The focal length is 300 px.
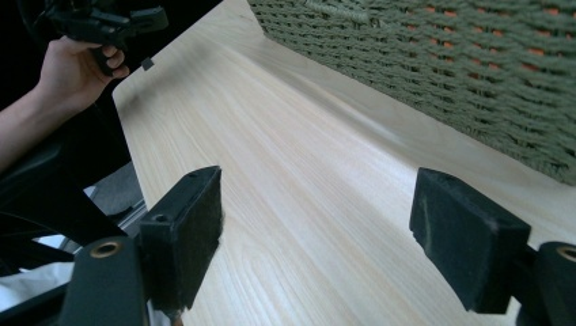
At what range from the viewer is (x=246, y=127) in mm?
324

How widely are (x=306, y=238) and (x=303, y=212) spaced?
2.2 centimetres

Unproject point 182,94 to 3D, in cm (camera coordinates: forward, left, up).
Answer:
(43.1, 15.3, 10.0)

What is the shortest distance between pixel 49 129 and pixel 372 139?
446 millimetres

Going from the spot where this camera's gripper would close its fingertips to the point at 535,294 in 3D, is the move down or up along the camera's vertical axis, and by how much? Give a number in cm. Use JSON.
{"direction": "down", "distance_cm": 2.1}

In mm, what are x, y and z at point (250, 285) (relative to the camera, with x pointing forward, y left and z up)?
(217, 27, -91)

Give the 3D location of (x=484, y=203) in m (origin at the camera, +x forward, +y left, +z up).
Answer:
(0.074, -0.050, -0.010)

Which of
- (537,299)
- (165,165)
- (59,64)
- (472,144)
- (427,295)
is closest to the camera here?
(537,299)

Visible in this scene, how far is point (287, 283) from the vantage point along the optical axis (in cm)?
20.7

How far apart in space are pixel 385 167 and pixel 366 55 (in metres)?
0.097

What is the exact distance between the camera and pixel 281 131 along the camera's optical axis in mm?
296

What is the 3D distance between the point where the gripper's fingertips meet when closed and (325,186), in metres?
0.128

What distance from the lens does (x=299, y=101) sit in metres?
0.311

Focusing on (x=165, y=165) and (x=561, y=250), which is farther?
(x=165, y=165)

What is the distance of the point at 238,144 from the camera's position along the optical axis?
0.313 m

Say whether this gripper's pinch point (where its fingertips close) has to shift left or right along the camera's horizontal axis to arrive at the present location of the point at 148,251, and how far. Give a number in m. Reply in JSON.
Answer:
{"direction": "left", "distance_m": 0.040}

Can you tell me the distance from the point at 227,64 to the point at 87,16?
176mm

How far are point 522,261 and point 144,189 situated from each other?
350 mm

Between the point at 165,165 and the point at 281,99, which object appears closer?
the point at 281,99

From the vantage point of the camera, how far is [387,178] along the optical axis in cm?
21.8

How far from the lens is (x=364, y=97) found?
0.899ft

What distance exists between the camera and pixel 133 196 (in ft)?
4.950

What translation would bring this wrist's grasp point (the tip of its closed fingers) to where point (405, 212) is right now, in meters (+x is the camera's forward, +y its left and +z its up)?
(0.087, -0.071, -0.027)

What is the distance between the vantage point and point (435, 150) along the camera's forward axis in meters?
0.215

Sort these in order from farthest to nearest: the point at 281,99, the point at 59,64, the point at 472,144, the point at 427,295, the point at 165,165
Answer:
the point at 59,64 > the point at 165,165 > the point at 281,99 > the point at 472,144 > the point at 427,295

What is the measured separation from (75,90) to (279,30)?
0.969 feet

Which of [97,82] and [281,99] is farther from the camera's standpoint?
[97,82]
